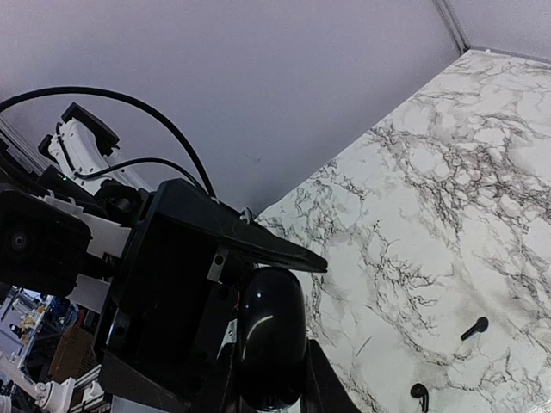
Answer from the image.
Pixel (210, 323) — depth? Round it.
15cm
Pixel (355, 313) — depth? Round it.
35cm
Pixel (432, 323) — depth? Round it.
27cm
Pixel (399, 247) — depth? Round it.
37cm
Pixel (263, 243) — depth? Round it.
11cm
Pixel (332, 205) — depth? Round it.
54cm
